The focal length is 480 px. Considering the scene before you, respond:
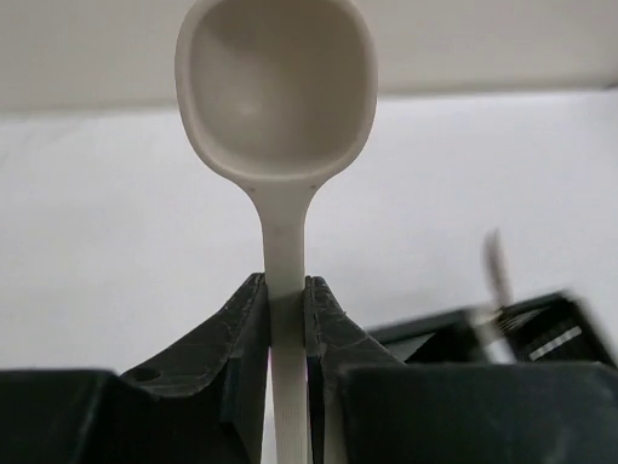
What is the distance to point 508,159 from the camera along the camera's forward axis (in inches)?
24.73

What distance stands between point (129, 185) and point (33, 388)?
1.615 ft

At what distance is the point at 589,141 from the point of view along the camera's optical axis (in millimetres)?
684

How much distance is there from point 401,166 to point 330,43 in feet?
1.598

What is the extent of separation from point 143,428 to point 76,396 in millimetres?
14

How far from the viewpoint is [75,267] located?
0.434 m

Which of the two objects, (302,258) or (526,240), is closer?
(302,258)

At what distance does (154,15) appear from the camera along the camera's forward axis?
480 mm

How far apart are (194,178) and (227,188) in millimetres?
37

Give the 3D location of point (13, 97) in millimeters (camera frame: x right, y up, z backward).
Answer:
(-325, 148, -515)

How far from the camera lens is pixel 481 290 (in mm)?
509

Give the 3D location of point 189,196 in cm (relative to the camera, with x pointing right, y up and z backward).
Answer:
(-12.6, 3.7, -49.9)

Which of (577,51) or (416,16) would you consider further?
(577,51)

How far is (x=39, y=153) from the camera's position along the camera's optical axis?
0.491m

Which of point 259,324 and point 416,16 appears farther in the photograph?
point 416,16

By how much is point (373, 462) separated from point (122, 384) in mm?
22

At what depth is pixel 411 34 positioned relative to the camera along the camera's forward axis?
0.596 metres

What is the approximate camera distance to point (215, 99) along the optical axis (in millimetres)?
112

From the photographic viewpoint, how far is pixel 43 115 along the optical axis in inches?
20.34

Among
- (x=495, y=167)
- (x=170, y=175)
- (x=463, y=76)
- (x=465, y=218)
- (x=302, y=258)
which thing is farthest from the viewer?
(x=463, y=76)

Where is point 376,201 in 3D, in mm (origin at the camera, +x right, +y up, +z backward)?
(77, 35, -545)

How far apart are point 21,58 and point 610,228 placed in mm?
708

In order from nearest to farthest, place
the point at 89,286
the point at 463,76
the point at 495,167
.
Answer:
the point at 89,286 < the point at 495,167 < the point at 463,76
